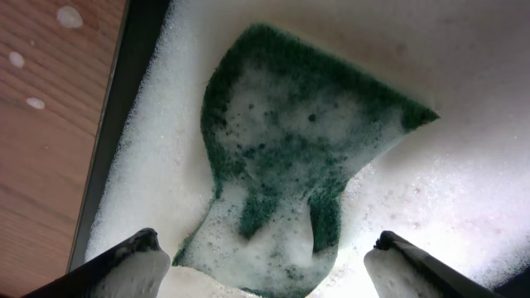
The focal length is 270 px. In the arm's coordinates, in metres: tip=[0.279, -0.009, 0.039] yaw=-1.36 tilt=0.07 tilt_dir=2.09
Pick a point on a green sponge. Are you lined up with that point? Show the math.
Green sponge: pixel (289, 141)
Spot straight below the gripper: (269, 195)
Offset right in the picture ≈ 0.008 m
Offset up in the picture ≈ 0.027 m
Picture right, in the arm's axes = (cos(yaw), sin(yaw)) = (cos(-1.36), sin(-1.36)) = (0.209, -0.978)
Picture up, in the arm's axes = (-sin(yaw), cos(yaw)) = (0.978, 0.209)
Move = offset right * picture right + offset up * picture up = 0.008 * (0.209, -0.978) + 0.027 * (0.978, 0.209) = (0.028, -0.002) m
New position = tip + move = (0.279, -0.009) + (0.028, -0.002) = (0.307, -0.011) m
Length of the move = sqrt(0.028^2 + (-0.002)^2) = 0.028 m
Lined up (within 0.02 m)? 0.028 >= 0.02, so no
